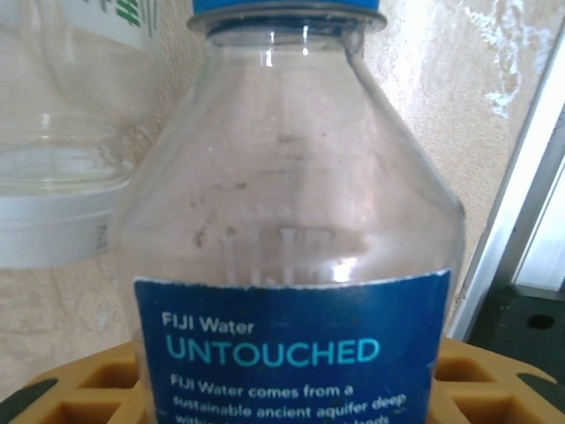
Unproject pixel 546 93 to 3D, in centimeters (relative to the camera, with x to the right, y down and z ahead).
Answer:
(9.3, -4.0, 11.8)

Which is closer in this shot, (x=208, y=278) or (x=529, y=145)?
(x=208, y=278)

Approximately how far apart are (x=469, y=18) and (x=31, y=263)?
0.140 meters

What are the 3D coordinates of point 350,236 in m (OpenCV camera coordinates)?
(0.010, 0.004, 0.047)

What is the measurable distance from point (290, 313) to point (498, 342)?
0.136m

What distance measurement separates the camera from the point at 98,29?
0.291ft

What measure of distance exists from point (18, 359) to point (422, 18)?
7.69 inches

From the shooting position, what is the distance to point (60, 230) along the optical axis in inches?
2.81

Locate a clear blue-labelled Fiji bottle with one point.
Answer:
(291, 230)

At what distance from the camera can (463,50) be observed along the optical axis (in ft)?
0.369

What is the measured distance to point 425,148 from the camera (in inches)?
4.78

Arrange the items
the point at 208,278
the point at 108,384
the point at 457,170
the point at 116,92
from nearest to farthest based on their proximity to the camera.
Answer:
the point at 208,278
the point at 108,384
the point at 116,92
the point at 457,170

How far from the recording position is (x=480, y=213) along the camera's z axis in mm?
130

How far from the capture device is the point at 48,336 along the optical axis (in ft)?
0.442

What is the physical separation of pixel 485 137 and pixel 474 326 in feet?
0.265

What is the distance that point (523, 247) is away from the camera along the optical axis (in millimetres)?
136

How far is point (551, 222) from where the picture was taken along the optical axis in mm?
133

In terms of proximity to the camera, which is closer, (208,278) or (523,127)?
(208,278)
